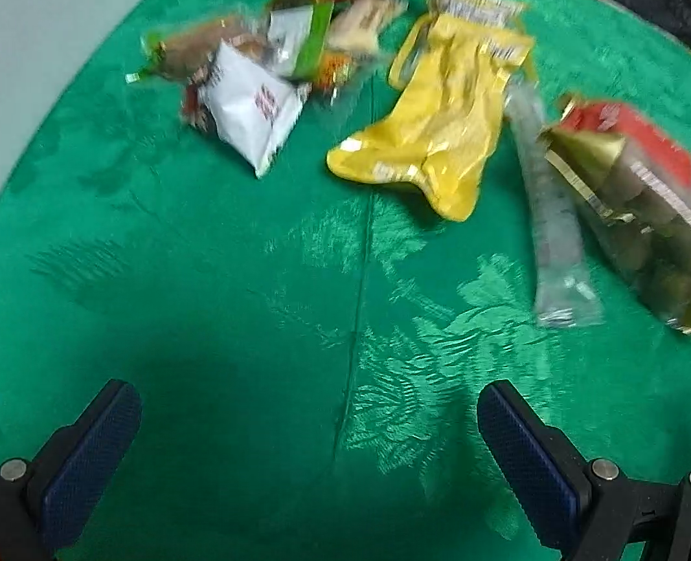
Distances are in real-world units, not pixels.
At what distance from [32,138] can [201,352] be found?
172 millimetres

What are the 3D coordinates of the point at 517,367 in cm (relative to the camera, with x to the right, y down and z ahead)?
(6.3, 3.1, 13.4)

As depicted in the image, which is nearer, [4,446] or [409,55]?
[4,446]

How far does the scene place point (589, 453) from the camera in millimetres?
119

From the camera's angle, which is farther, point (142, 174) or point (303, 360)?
point (142, 174)

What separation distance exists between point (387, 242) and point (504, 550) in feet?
0.396

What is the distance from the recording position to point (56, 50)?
0.166 m

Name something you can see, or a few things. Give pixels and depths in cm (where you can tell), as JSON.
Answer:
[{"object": "green bedspread", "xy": [237, 309], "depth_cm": 13.3}, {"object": "yellow bag", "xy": [444, 121], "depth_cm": 16.0}, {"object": "clear long sleeve", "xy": [554, 219]}, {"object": "white packet", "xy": [253, 109], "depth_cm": 15.1}]

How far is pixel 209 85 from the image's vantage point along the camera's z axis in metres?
0.143

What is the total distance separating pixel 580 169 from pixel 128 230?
7.23 inches

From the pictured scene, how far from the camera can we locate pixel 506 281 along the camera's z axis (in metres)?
0.150

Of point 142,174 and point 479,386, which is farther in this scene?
point 142,174

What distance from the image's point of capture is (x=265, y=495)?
0.106 m

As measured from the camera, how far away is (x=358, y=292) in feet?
0.463

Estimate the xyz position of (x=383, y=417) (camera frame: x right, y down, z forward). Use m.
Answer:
(0.013, 0.043, 0.121)

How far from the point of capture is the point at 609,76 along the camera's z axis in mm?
272

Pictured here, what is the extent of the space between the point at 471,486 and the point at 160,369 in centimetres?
10.8

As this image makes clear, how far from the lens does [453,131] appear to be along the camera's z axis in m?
0.157
